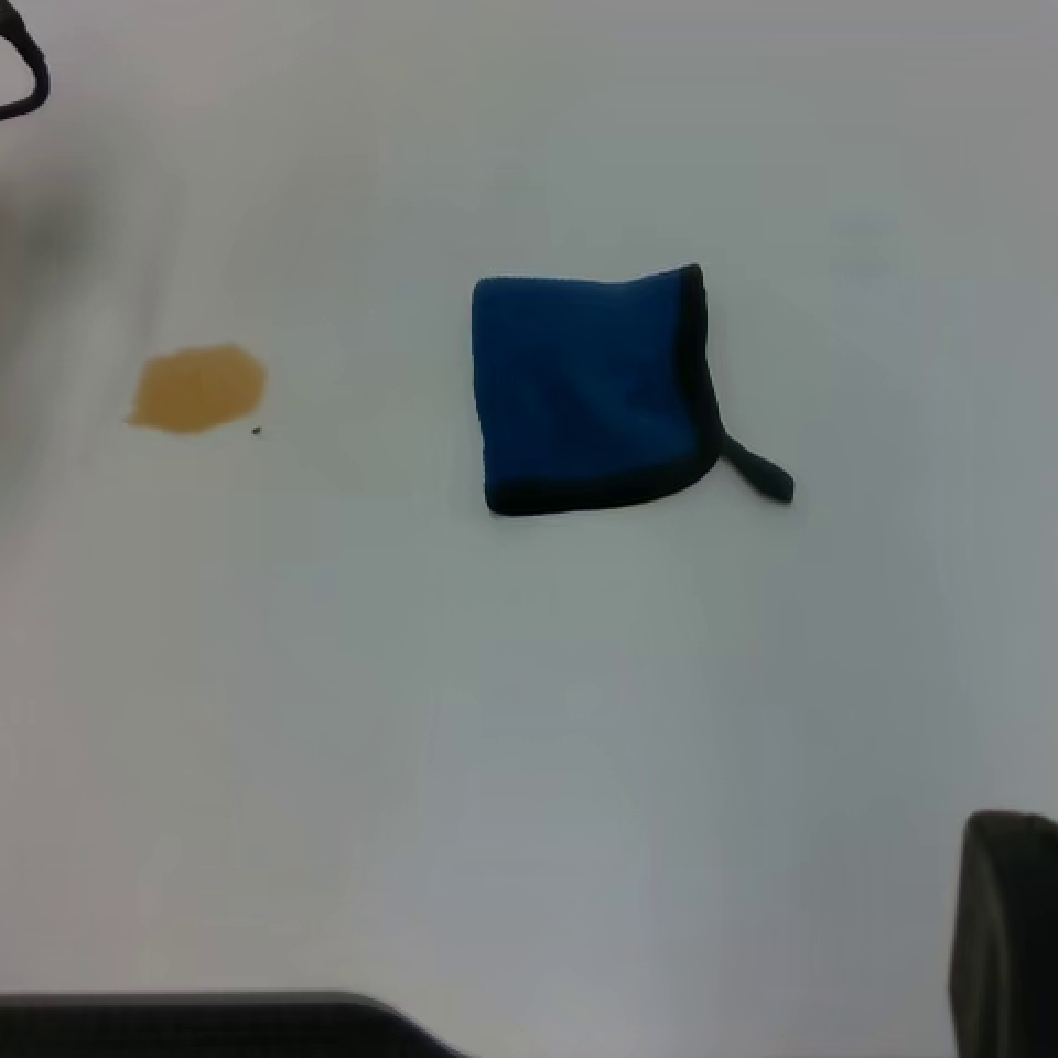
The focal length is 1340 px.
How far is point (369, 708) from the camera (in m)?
0.52
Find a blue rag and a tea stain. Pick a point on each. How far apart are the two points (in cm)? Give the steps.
Blue rag: pixel (578, 391), depth ~ 58.3 cm
Tea stain: pixel (195, 386), depth ~ 61.0 cm
Gap across the image ~ 17.4 cm
Depth gap = 61.0 - 58.3 = 2.7 cm
Total distance = sqrt(gap across the image**2 + depth gap**2) = sqrt(17.4**2 + 2.7**2) = 17.6 cm
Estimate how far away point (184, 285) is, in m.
0.64
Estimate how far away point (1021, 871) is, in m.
0.11
